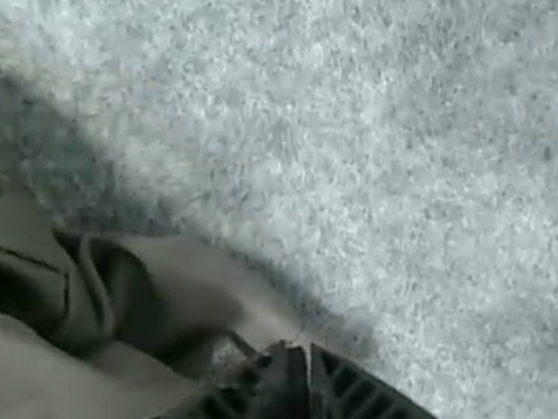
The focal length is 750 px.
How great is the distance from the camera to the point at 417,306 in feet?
0.561

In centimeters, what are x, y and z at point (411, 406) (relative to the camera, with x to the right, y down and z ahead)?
(2.0, 3.0, 11.3)

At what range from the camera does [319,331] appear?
176 mm

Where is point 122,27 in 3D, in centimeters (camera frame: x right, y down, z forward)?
(-3.4, -3.9, 17.0)

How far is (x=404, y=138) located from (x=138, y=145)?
0.060 metres

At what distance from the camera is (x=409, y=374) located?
0.174 metres

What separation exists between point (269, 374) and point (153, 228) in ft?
0.214

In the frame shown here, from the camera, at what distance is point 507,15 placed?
6.22 inches

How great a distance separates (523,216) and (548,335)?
0.028 m

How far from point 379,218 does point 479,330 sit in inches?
1.37

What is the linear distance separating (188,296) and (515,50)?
0.286 ft

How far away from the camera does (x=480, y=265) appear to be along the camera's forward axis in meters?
0.167

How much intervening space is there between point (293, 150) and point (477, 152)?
41 millimetres

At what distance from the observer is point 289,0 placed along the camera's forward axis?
0.541 ft

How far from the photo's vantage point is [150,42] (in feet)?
0.558

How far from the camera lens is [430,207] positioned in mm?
167

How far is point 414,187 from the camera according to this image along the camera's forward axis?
16.7 cm

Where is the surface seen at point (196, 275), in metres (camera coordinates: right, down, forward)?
(-0.018, 0.014, 0.163)
